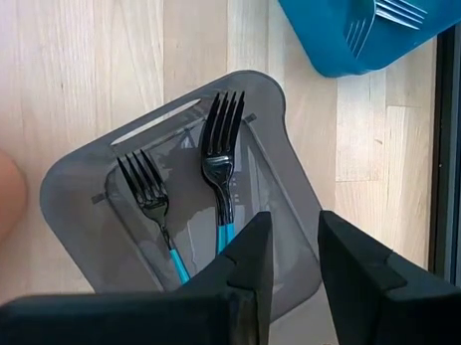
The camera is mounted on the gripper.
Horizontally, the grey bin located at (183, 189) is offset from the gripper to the left.
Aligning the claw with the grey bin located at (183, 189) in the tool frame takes 2.8 inches left and 1.6 inches down.
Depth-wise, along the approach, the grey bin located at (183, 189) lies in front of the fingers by 5.3 inches.
